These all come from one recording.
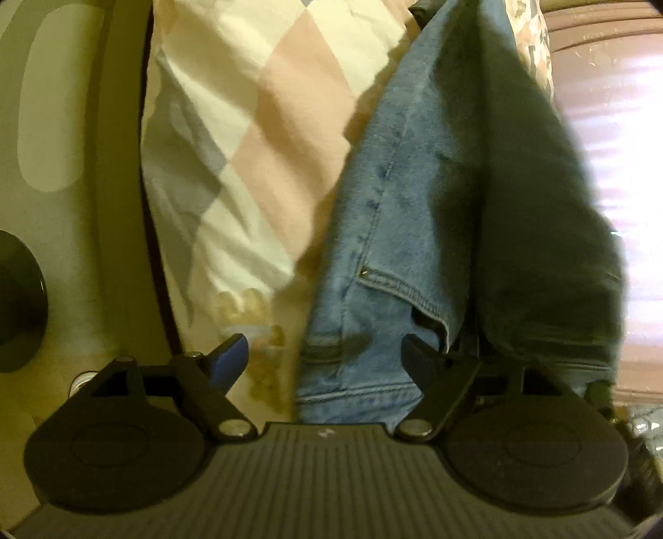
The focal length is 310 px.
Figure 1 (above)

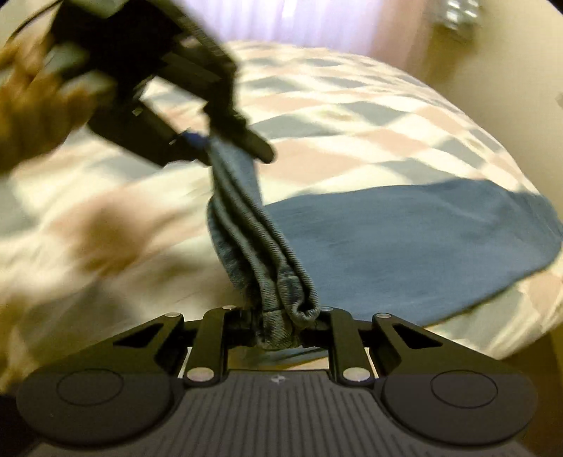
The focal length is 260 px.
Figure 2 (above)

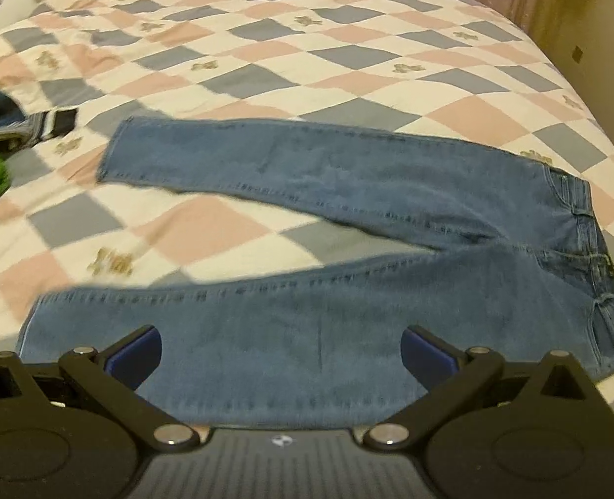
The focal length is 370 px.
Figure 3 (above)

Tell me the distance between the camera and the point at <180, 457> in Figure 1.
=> approximately 0.049 metres
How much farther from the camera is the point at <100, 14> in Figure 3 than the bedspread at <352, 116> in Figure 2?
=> 0.343 metres
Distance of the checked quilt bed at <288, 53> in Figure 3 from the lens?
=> approximately 0.789 metres
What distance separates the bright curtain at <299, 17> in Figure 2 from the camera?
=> approximately 1.343 metres
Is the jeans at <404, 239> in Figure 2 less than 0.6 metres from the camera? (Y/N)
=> Y
